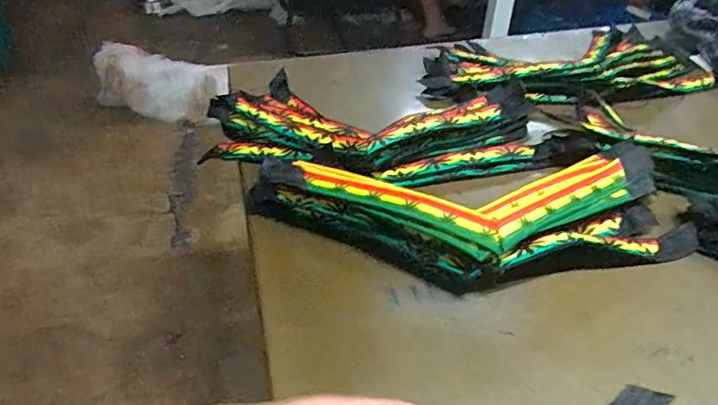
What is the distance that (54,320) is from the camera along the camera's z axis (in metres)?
1.394

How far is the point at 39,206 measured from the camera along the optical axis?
64.60 inches

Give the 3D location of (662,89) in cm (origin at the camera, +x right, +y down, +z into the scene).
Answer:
(37.5, -13.9, 67.8)

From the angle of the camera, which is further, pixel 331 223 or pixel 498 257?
pixel 331 223

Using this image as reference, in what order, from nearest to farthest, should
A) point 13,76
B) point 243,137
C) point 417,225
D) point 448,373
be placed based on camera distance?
point 448,373 → point 417,225 → point 243,137 → point 13,76

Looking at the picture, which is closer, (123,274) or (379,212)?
(379,212)

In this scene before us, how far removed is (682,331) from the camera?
1.369 ft

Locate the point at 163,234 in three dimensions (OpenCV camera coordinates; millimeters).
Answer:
(-537, 87, 1504)

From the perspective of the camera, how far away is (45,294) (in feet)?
4.631

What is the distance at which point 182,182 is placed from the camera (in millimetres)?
1785

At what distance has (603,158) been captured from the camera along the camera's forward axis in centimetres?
51.6

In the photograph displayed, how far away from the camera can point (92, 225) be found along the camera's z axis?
159.1cm

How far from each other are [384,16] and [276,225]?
8.300ft

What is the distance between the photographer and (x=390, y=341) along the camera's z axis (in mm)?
415

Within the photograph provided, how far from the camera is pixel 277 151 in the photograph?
0.560m

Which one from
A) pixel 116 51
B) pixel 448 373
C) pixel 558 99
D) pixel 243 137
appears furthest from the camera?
pixel 116 51

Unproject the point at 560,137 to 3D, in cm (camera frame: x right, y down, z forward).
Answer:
(21.2, -6.8, 57.9)

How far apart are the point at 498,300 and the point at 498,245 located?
5.1 cm

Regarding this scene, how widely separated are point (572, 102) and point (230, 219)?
3.657ft

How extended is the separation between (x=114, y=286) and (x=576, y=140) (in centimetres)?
125.2

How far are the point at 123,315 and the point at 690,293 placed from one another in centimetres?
132.8

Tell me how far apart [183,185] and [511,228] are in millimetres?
1511

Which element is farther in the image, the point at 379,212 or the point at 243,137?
the point at 243,137
